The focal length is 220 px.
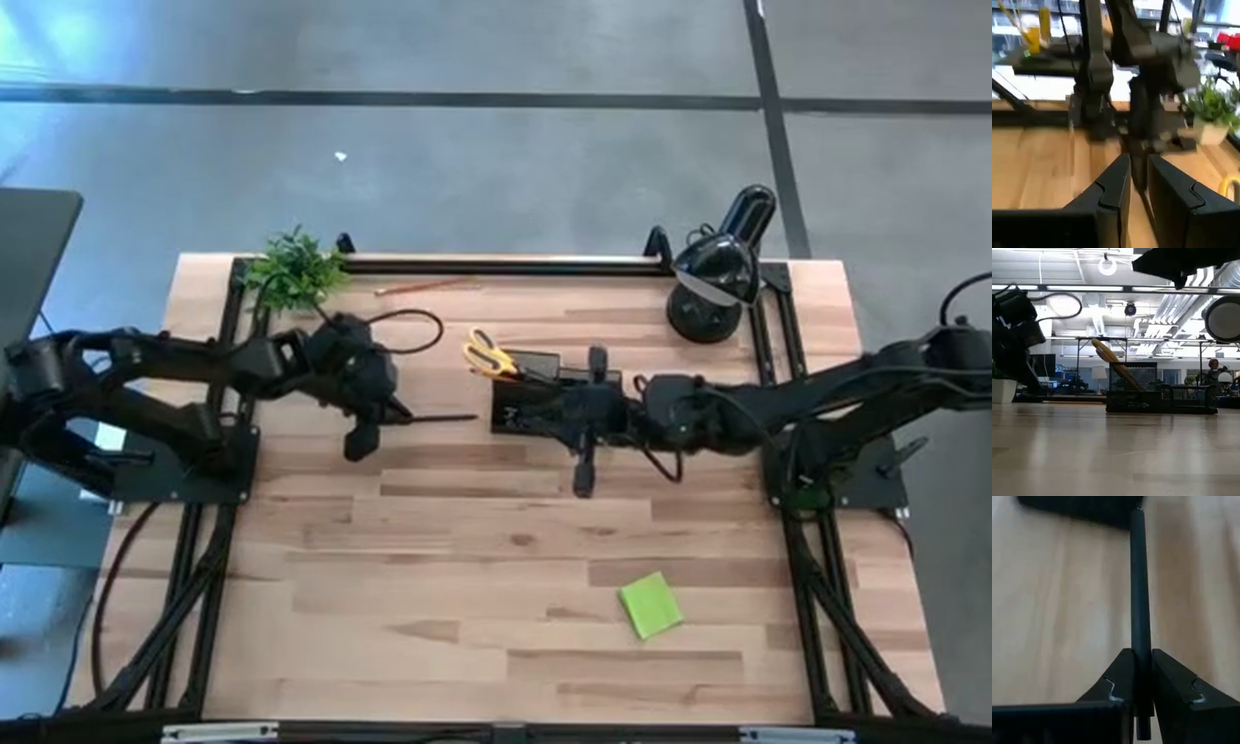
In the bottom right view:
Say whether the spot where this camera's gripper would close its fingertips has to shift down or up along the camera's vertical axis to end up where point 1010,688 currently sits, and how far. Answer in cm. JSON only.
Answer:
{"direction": "down", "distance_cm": 2.2}

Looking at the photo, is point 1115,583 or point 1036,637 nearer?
point 1036,637

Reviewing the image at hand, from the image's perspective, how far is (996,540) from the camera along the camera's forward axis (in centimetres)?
18.1

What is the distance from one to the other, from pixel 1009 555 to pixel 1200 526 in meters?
0.185

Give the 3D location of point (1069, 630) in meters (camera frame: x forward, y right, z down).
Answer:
(0.160, -0.032, 0.007)

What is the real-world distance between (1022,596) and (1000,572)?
0.085 feet

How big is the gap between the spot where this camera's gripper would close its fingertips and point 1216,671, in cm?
8.3

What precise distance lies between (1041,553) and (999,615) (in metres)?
0.060

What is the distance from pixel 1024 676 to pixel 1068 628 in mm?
42

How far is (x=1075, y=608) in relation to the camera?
0.167m

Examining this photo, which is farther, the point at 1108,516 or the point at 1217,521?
the point at 1217,521

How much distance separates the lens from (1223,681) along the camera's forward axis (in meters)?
0.160

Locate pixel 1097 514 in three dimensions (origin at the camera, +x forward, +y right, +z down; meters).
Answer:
(0.191, -0.016, -0.090)

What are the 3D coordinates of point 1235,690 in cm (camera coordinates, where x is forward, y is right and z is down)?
(15.9, 8.8, 5.2)

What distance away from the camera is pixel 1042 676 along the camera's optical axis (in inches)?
5.66

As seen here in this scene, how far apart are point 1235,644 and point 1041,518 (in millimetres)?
196

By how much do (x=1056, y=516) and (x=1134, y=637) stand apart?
15.4cm

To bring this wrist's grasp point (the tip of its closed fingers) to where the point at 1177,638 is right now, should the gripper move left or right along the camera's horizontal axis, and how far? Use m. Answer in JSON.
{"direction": "right", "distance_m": 0.032}

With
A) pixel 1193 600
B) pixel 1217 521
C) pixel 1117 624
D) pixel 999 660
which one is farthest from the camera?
pixel 1217 521

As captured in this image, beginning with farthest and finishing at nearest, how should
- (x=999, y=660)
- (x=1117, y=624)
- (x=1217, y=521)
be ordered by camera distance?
(x=1217, y=521)
(x=1117, y=624)
(x=999, y=660)

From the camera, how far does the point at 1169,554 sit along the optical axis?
0.204 metres

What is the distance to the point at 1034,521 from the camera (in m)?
0.195

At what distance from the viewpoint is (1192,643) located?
17.0cm

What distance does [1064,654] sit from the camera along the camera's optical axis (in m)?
0.152

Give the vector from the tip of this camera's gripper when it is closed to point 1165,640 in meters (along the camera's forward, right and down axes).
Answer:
(0.058, 0.021, -0.004)

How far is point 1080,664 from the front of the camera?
0.494ft

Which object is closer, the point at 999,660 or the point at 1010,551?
the point at 999,660
